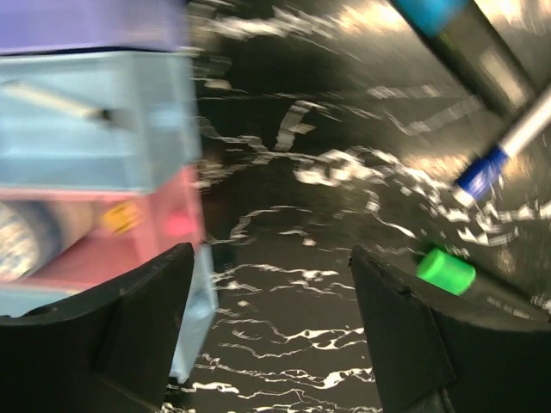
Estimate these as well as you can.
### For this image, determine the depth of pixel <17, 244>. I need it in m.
~0.220 m

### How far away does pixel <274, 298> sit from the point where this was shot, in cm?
~30.0 cm

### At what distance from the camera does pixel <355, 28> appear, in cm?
~20.4 cm

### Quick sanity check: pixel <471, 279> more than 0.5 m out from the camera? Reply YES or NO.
NO

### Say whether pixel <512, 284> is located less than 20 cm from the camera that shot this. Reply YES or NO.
NO

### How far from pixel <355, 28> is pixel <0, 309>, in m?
~0.347 m

